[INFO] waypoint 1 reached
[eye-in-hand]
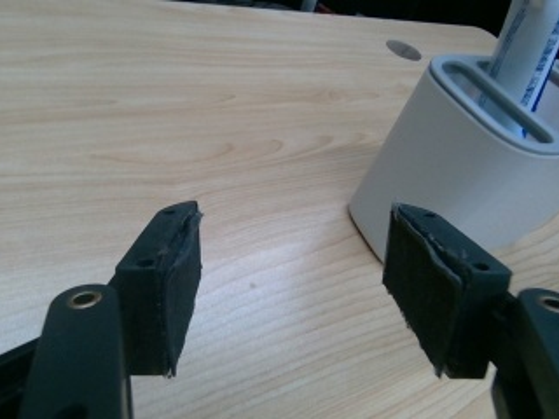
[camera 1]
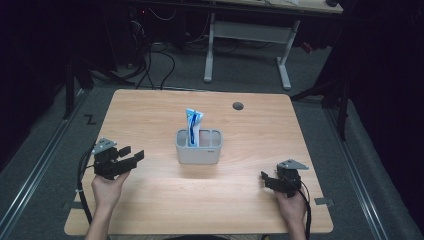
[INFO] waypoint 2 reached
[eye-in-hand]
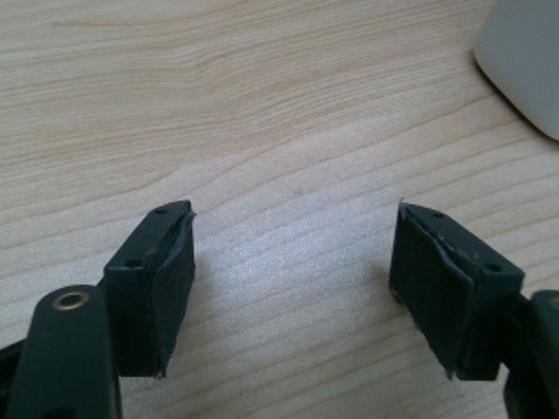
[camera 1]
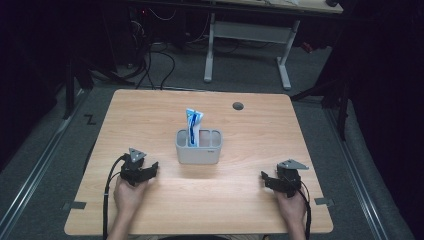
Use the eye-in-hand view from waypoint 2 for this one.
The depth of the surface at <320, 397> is 9.3cm.
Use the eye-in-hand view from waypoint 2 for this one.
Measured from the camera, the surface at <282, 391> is 9.3cm away.
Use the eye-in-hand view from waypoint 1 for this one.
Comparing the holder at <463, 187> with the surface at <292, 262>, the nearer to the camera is the holder at <463, 187>.
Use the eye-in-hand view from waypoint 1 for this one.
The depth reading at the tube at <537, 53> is 18.9cm.
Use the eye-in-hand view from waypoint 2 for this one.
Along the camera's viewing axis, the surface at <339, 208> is 12.0cm out.
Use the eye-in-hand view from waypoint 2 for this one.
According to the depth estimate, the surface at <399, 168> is 12.9cm from the camera.
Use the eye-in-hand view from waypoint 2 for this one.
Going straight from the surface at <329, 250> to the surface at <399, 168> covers 4.0cm.
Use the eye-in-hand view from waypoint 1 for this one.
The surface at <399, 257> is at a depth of 9.5cm.
